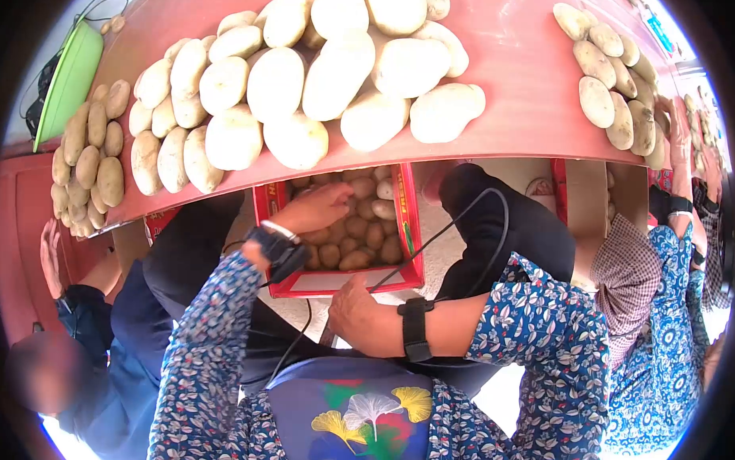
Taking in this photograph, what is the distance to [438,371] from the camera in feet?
0.91

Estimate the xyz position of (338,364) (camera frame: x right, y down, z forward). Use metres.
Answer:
(-0.041, 0.190, 0.308)

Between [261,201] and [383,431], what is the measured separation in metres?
0.39

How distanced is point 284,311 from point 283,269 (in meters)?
0.51

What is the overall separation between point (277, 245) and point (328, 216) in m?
0.09

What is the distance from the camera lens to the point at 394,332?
209 millimetres

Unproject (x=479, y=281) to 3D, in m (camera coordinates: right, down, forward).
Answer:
(0.125, 0.057, 0.250)

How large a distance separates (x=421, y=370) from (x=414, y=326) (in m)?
0.13

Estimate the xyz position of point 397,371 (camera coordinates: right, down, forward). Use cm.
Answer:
(4.0, 18.3, 27.9)

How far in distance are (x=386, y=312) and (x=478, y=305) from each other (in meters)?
0.09

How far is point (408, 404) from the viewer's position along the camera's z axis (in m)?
0.20

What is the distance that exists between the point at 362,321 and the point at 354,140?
172 millimetres

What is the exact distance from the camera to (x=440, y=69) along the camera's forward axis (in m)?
0.17

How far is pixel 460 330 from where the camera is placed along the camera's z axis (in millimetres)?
190

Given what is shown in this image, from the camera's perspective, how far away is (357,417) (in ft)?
0.64

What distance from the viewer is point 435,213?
62.8 cm

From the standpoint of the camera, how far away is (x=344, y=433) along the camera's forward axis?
0.574ft

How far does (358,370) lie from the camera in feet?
0.95
